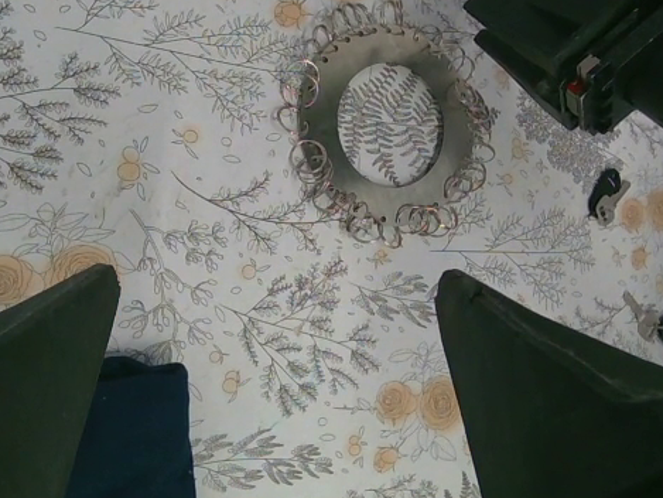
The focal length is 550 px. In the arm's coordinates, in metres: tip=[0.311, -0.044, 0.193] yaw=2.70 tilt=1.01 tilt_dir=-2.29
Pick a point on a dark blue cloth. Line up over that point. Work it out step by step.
Dark blue cloth: at (130, 493)
Spot straight below the gripper: (144, 264)
Offset right in the image ≈ -0.010 m
Offset up in the image ≈ -0.117 m
Image right, in the arm's axes = (cos(yaw), sin(yaw)) = (cos(2.70), sin(2.70)) = (-0.904, 0.427)
Image up, in the arm's axes = (-sin(yaw), cos(yaw)) = (-0.427, -0.904)
Move = offset right × image right + offset up × image up = -0.010 × (-0.904, 0.427) + (-0.117) × (-0.427, -0.904) = (0.059, 0.101) m
Target = tip + move = (0.311, -0.044) + (0.059, 0.101) = (0.370, 0.057) m
Distance to move = √(0.059² + 0.101²) = 0.117 m
Lined up already (within 0.02 m)? 0.117 ≥ 0.02, so no
